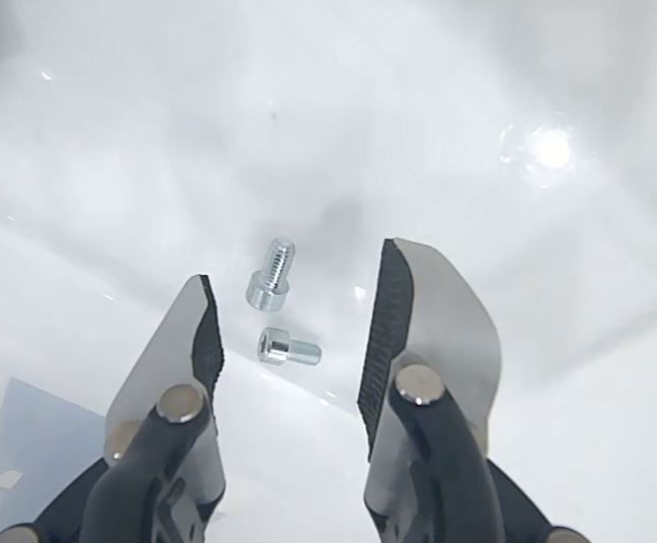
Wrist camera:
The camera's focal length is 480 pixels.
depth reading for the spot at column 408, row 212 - 5.6 inches
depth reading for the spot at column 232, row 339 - 7.2 inches
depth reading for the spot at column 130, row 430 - 3.3 inches
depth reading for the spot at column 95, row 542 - 2.5 inches
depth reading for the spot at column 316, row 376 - 7.7 inches
